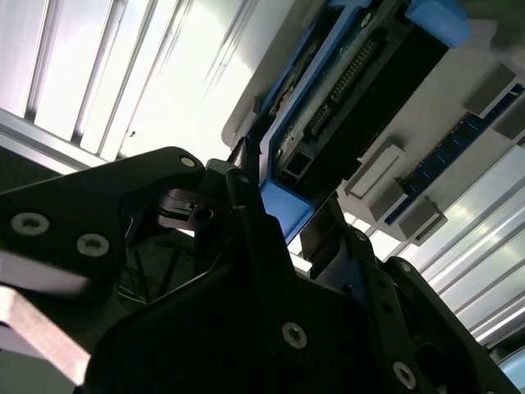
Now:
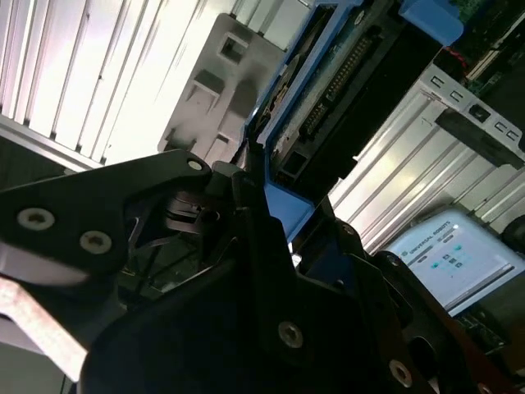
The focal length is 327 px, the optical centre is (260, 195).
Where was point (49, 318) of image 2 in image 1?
on the gripper
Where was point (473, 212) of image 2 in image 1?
out of view
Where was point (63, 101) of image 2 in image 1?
[48, 46]
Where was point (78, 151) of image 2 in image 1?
[76, 144]
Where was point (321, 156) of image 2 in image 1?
moved
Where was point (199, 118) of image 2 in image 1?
hidden
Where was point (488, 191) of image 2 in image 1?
out of view
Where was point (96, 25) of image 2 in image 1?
out of view
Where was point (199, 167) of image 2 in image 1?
on the gripper
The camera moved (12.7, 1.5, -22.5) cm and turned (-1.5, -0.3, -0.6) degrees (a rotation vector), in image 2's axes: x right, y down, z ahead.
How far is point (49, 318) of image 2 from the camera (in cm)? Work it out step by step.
Same point in image 1: it moves with the camera, so can't triangulate
Depth by eye ≈ 6.0 cm
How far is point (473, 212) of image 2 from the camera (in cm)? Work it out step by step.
Same point in image 1: out of view, so can't triangulate
Depth by eye ≈ 53.8 cm
